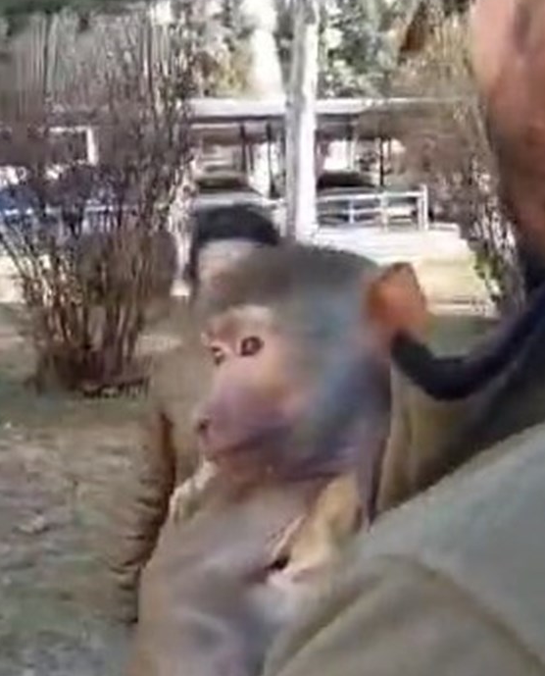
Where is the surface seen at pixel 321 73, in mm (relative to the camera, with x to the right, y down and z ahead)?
(1063, -5794, 42242)

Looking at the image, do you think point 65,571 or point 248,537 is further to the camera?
point 65,571

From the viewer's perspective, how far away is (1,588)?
7514 millimetres

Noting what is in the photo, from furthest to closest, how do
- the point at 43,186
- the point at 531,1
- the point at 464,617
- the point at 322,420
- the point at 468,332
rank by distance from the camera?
the point at 43,186, the point at 322,420, the point at 468,332, the point at 531,1, the point at 464,617

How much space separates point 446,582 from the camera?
692 millimetres

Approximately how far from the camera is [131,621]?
5531 millimetres

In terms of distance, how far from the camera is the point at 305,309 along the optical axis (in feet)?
6.32

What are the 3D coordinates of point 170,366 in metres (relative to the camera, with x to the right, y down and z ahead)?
(-0.14, 0.04, 2.56)

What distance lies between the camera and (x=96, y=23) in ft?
44.3

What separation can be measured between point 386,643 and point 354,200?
30.8m

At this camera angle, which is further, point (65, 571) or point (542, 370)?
point (65, 571)

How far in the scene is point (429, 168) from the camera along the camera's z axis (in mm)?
12390

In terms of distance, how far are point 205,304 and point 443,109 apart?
963 centimetres

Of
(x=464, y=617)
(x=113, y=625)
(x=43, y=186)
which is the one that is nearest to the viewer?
(x=464, y=617)

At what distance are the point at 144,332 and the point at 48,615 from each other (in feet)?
22.0

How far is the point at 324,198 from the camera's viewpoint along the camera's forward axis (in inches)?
1301

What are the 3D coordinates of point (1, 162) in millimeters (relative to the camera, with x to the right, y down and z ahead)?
(-1906, -1234, 13634)

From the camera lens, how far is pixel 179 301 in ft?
9.78

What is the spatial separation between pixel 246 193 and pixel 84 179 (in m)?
3.66

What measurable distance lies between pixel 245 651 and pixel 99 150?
11.6 meters

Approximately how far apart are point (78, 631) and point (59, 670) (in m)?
0.52

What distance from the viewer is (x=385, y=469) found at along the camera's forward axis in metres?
0.95

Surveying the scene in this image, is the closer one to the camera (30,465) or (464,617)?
(464,617)
